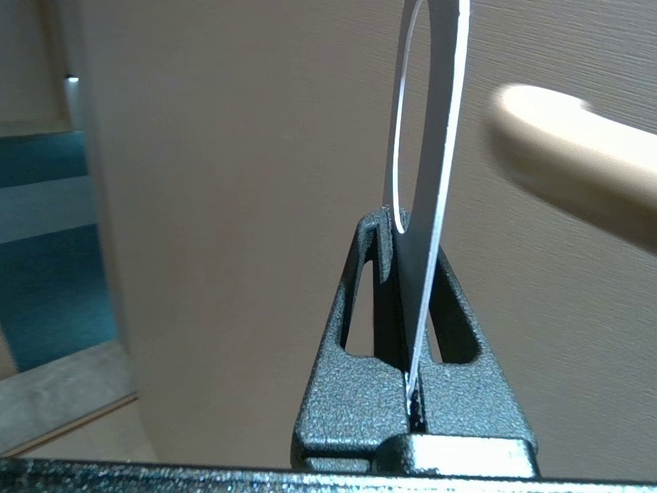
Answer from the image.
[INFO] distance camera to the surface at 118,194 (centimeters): 74.8
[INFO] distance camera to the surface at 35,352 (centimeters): 130.2
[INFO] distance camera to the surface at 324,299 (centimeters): 29.5
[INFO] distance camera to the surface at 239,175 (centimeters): 35.3
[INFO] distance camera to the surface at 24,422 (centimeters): 109.2
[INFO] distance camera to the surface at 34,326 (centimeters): 138.6
